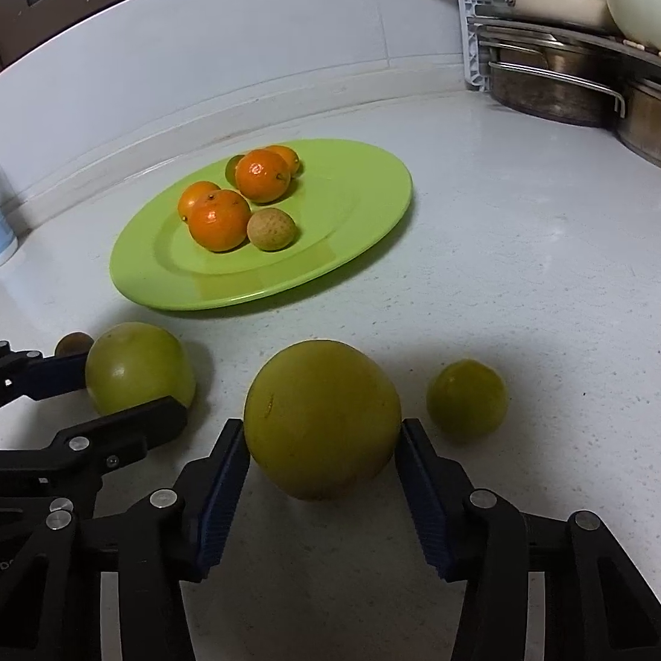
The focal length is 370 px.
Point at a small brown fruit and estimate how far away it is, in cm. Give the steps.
Position in the image: (271, 229)
Endpoints: (249, 240), (291, 219)
Apparent size = √((291 − 249)² + (240 − 219)²) = 47 px
Actual size ≈ 2.8 cm
Distance from the camera = focal length × actual size ÷ apparent size = 370 × 2.8 ÷ 47 = 22.0 cm
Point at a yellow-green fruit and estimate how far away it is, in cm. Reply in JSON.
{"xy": [322, 414], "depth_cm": 9.4}
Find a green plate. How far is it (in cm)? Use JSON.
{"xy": [352, 191], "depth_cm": 24.8}
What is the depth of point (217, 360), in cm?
17.6
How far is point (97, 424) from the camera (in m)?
0.105
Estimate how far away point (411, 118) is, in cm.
38.3
